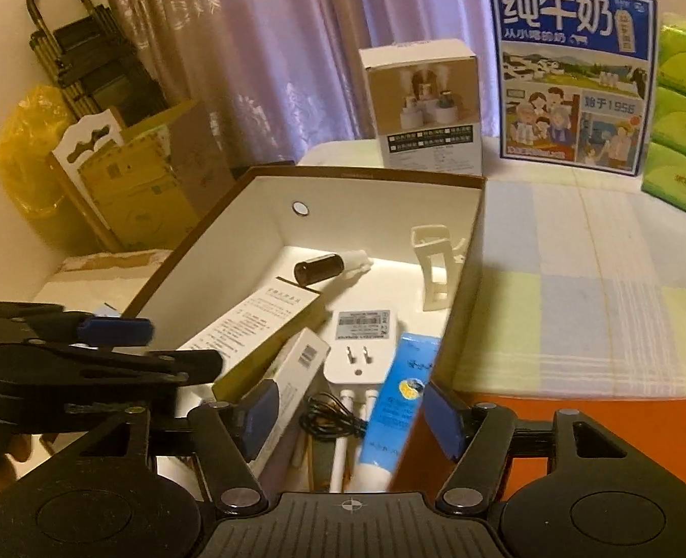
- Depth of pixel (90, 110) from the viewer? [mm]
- Around 1207 mm.
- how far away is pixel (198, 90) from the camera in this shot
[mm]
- It's 1489 mm away.
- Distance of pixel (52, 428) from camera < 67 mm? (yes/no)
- no
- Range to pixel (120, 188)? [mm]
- 1007 mm.
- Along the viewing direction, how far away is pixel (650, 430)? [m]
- Estimated at 0.216 m.
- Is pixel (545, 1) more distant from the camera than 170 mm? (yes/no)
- yes
